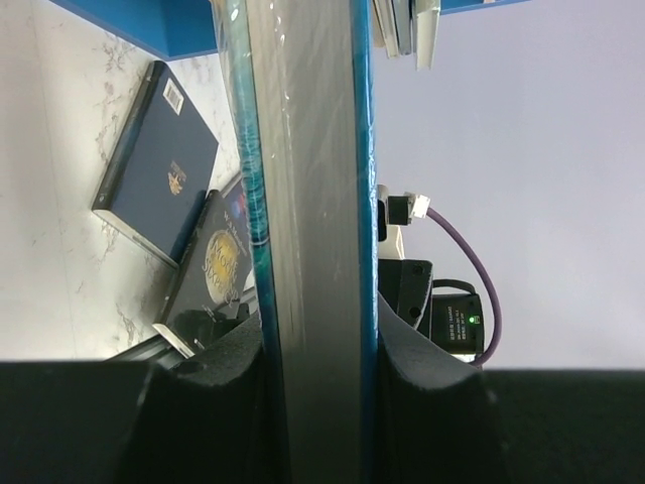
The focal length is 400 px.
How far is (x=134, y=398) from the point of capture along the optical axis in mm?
35

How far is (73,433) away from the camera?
0.103 feet

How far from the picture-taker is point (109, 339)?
1.320 ft

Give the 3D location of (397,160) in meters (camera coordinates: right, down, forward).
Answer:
(0.143, -0.171, 0.816)

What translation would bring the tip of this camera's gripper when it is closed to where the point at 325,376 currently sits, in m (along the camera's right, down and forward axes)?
(0.001, 0.008, -0.069)

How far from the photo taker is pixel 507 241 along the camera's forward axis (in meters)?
0.794

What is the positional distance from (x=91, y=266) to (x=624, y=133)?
88.6 cm

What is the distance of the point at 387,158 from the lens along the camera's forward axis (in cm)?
81.9

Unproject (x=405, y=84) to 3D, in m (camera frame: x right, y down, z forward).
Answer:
(0.156, -0.321, 0.793)

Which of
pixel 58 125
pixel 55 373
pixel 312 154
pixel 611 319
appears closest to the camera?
pixel 55 373

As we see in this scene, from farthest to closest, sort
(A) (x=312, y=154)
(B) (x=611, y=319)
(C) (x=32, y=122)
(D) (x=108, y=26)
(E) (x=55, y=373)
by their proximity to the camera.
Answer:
(B) (x=611, y=319), (D) (x=108, y=26), (C) (x=32, y=122), (A) (x=312, y=154), (E) (x=55, y=373)

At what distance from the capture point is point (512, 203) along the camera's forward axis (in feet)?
2.567

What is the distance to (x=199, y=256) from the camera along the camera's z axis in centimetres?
50.4

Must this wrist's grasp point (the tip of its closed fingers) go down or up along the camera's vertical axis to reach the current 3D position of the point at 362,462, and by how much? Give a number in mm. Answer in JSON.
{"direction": "down", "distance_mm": 29}

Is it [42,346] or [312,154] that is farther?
[42,346]

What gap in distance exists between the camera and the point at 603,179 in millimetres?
745

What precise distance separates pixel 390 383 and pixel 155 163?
1.512 ft

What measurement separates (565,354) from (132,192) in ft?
2.758

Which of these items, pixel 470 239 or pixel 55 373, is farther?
pixel 470 239

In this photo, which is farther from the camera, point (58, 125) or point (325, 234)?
point (58, 125)

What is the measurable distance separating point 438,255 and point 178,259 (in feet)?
1.759

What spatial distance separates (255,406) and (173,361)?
48.3cm

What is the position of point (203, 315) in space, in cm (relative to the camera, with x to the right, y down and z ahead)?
(-16.1, 9.2, 50.7)

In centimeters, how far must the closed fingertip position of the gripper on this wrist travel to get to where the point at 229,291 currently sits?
45.6

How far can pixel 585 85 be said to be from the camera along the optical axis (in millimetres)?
730

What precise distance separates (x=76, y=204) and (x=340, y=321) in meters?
0.381

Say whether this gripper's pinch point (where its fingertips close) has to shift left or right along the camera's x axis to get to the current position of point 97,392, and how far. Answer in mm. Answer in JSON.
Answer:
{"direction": "left", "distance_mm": 18}
